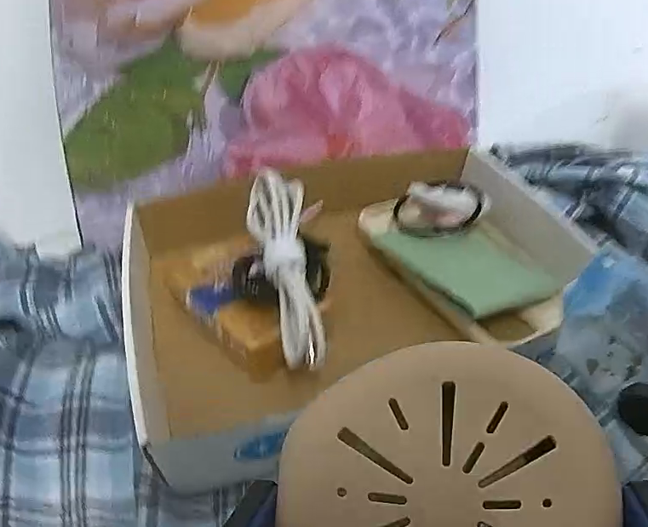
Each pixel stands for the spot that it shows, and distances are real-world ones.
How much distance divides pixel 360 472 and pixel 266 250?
0.520 feet

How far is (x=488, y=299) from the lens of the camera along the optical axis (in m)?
0.26

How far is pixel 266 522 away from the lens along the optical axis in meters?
0.10

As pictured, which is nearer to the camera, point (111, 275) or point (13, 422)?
point (13, 422)

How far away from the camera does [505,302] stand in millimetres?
256

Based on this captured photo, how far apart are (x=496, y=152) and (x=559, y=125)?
13.8 centimetres

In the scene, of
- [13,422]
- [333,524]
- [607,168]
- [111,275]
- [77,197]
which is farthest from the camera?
[607,168]

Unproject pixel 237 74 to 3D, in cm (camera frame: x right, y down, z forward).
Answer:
(-6.2, -12.5, 33.2)

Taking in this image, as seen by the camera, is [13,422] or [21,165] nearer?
[13,422]

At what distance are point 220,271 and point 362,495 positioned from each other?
0.20m

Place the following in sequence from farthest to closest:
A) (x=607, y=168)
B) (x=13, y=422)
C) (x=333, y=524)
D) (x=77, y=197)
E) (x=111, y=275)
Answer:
(x=607, y=168) > (x=77, y=197) > (x=111, y=275) > (x=13, y=422) > (x=333, y=524)

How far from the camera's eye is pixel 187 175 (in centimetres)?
34.8

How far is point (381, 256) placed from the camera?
31.9 cm

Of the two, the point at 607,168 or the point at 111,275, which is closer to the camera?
the point at 111,275

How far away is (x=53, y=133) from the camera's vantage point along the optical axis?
0.36 metres

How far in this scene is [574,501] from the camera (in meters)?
0.09

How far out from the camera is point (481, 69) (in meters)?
0.44

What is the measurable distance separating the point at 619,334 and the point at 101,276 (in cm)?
27.6

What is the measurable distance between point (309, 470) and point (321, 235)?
0.24m

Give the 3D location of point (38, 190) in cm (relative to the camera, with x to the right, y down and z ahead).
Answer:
(-23.7, -6.7, 38.3)

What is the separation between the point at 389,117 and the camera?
1.184ft

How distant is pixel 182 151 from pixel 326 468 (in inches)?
11.05

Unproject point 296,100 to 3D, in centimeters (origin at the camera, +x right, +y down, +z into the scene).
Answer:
(-2.2, -11.0, 34.5)
